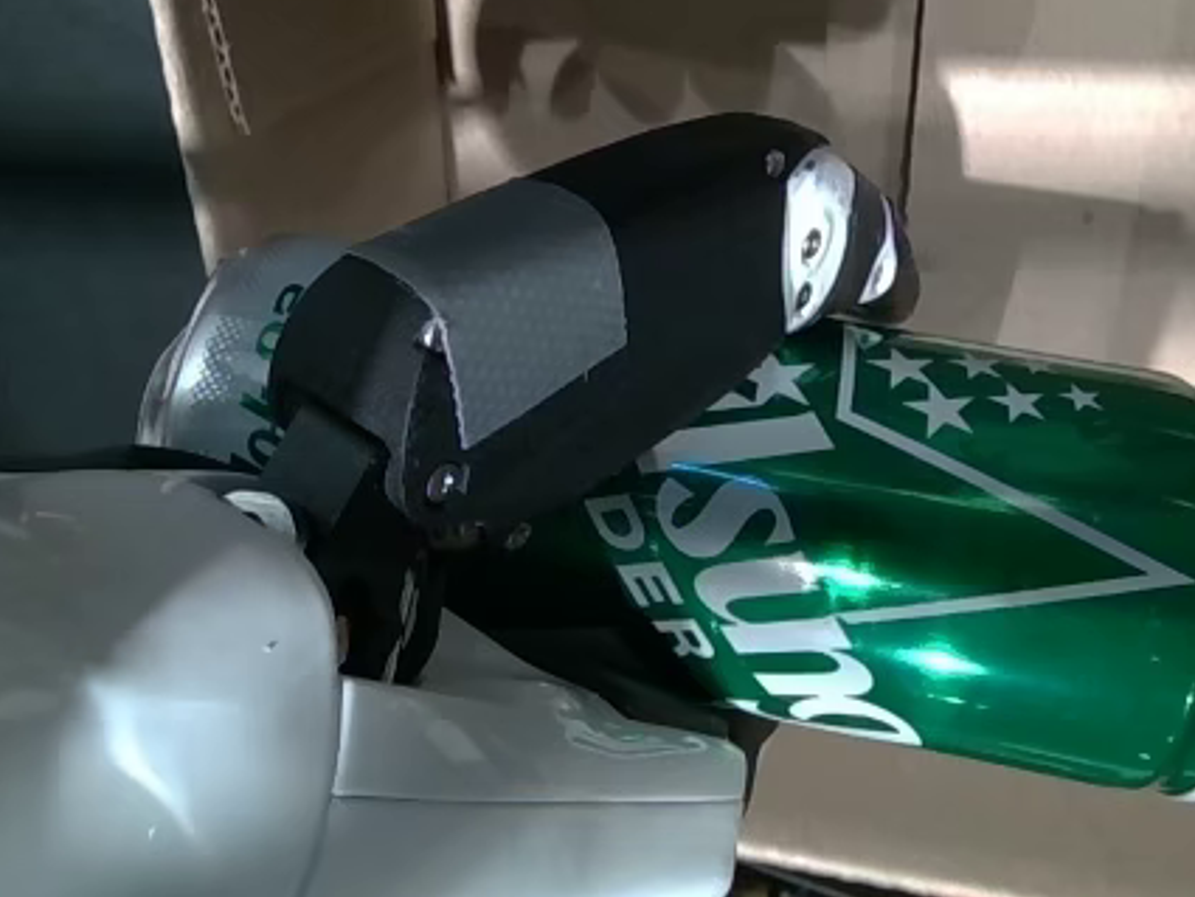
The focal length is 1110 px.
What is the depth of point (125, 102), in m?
0.308
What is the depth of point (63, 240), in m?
0.338
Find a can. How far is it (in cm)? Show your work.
Location: (1002, 555)
Opposite edges: (879, 737), (960, 343)
Apparent span = sqrt((960 - 879)^2 + (737 - 343)^2) = 402 px
Actual span: about 4.7 cm
Depth = focal length * actual span / apparent span = 1110 * 4.7 / 402 = 13.0 cm
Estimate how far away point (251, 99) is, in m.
0.200
